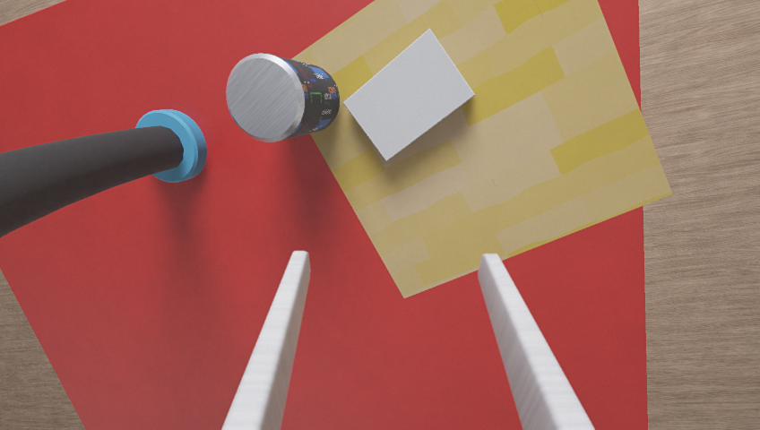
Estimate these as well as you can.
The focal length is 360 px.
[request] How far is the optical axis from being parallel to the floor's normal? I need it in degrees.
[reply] 21°.
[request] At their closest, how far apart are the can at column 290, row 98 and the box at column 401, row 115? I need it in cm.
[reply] 1.0 centimetres.
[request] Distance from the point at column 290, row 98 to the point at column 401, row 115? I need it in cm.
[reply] 12.0 centimetres.
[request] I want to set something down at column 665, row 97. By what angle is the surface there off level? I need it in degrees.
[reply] 0°.
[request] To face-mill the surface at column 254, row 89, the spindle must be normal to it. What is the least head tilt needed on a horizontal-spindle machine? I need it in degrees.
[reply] 90°.
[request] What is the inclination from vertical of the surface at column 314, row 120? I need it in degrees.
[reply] 0°.
